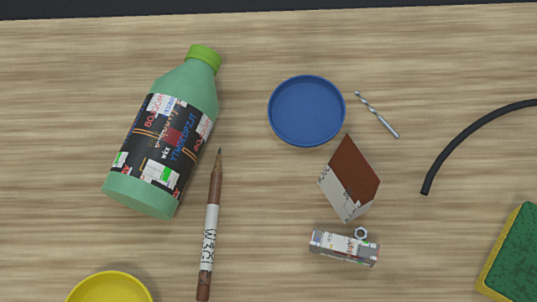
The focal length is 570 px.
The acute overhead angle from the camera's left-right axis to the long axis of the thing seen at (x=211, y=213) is 85 degrees.
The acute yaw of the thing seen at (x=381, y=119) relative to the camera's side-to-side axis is 53 degrees.
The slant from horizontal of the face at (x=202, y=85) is 48 degrees.
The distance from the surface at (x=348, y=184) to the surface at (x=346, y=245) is 0.05 m.
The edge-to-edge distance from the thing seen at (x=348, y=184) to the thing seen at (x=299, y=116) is 0.02 m.
